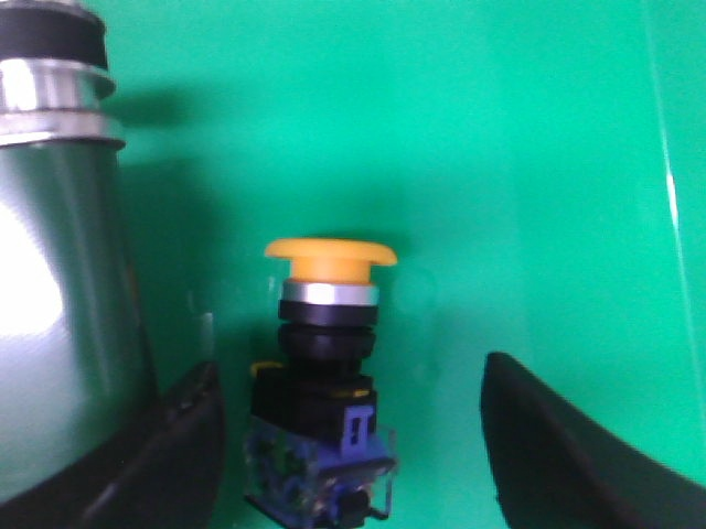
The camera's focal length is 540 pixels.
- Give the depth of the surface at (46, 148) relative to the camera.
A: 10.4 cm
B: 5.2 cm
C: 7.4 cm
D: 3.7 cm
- A
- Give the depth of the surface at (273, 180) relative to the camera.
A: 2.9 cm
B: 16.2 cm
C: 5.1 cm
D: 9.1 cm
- B
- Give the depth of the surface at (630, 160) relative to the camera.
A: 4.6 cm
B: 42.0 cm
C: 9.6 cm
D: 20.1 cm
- D
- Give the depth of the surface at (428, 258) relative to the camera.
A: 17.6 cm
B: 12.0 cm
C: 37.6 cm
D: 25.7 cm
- A
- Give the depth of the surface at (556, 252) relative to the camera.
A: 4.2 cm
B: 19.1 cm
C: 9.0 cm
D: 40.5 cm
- B
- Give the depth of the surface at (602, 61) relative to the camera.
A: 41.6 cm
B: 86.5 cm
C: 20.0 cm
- C
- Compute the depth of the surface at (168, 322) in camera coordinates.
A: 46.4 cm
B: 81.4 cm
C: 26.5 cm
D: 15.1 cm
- D
